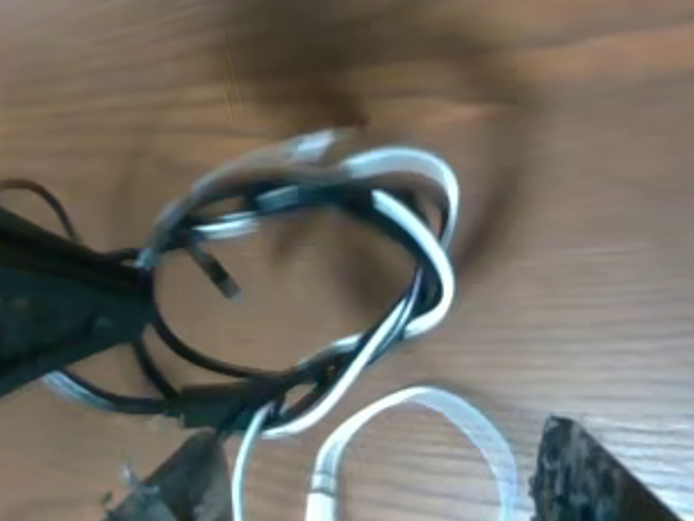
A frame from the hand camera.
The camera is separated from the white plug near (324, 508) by 33.7cm.
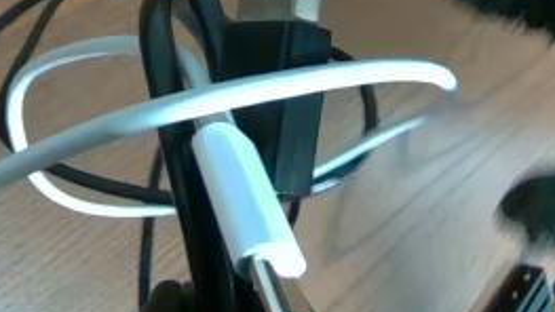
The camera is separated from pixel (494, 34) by 60.0cm.
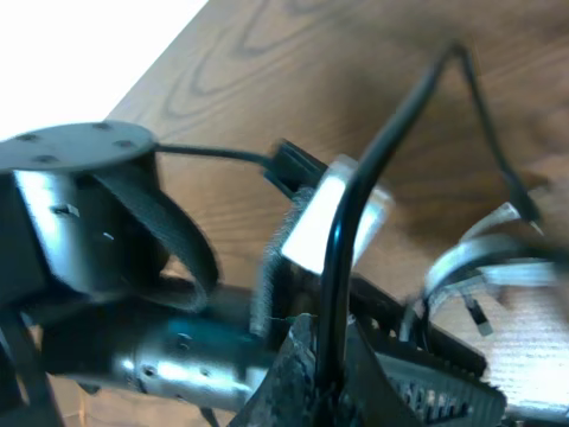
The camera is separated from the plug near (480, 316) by 25.2cm.
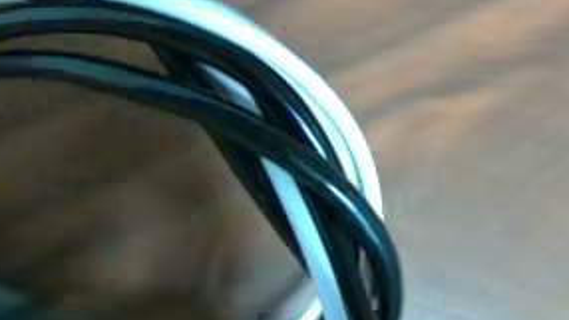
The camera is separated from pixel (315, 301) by 15.8cm.
